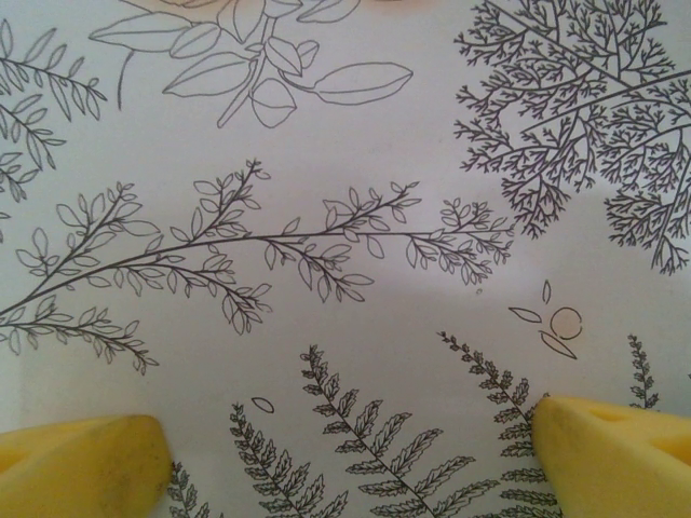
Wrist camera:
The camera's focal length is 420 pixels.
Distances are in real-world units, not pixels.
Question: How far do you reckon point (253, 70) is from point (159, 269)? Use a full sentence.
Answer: The distance from point (253, 70) to point (159, 269) is 0.045 metres.

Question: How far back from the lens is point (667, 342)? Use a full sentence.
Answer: In this image, the depth of point (667, 342) is roughly 0.094 metres.

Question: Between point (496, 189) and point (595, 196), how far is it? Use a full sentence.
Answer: Point (496, 189) lies at a distance from point (595, 196) of about 0.023 metres.

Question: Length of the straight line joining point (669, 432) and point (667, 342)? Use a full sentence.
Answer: The distance from point (669, 432) to point (667, 342) is 0.029 metres.

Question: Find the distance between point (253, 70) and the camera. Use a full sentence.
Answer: From the lens, point (253, 70) is about 0.085 metres away.

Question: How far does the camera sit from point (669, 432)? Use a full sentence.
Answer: From the lens, point (669, 432) is about 0.073 metres away.

